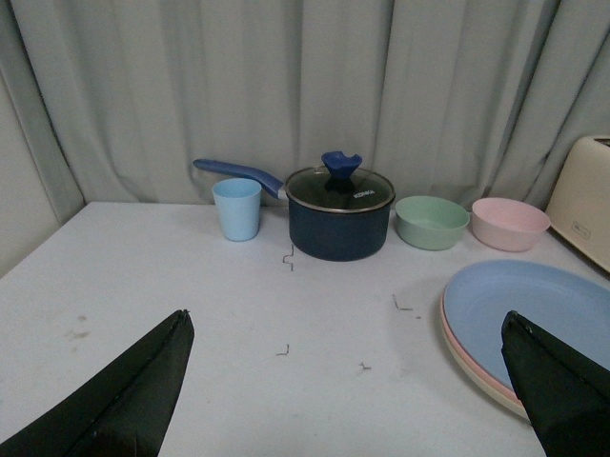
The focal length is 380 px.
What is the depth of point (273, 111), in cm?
60.6
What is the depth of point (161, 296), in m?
0.50
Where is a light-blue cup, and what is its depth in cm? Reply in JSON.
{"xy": [235, 194], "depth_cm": 63.0}
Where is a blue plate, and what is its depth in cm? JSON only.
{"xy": [568, 305], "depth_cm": 47.0}
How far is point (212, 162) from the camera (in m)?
0.65
